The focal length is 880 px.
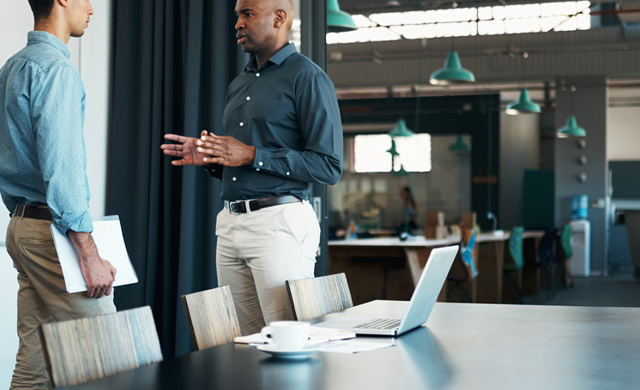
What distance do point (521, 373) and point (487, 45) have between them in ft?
42.1

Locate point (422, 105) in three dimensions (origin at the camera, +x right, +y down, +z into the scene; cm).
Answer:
(182, -159, 1570)

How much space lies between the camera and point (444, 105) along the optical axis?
15.6m

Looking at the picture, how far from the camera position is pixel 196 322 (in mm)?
2022

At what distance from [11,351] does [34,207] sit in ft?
5.62

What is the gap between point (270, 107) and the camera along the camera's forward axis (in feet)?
9.79

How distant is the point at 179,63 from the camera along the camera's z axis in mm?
4526

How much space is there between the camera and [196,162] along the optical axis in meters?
2.80

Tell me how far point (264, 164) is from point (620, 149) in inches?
721

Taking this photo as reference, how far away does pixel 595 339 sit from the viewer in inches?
80.6

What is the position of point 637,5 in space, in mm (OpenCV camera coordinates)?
(4485, -2683, 12540)

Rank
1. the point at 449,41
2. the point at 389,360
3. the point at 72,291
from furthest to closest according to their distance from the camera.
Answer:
the point at 449,41
the point at 72,291
the point at 389,360

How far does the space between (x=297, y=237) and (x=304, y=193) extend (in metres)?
0.17

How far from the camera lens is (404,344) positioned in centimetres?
192

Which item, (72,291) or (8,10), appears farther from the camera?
(8,10)

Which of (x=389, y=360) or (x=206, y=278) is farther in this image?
(x=206, y=278)

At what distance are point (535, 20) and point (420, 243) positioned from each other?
20.2ft

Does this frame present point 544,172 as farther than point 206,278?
Yes

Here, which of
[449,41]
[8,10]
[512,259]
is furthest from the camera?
[449,41]

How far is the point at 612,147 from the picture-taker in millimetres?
19808

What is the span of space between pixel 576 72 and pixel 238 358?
1344 centimetres

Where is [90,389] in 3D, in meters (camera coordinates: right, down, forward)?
(-0.37, 0.31, 1.41)

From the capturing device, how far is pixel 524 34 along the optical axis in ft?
45.0
